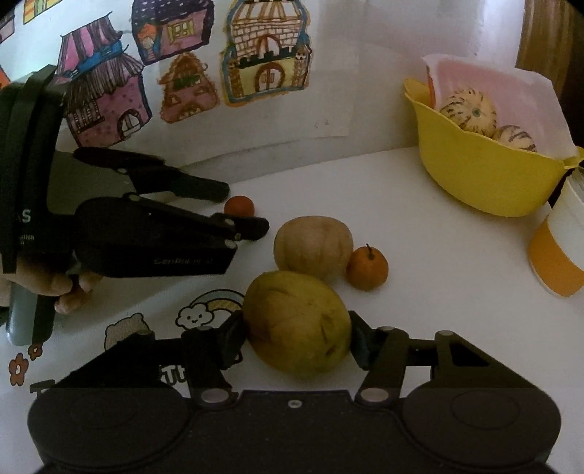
**In the real world, how wide is the oval fruit at (299, 323)? Use a full sentence.**
The width across the oval fruit at (299, 323) works out to 0.048 m.

**From the camera, how far is the oval fruit at (299, 323)? Use a full sentence.**
The picture puts the oval fruit at (299, 323) at a depth of 0.103 m.

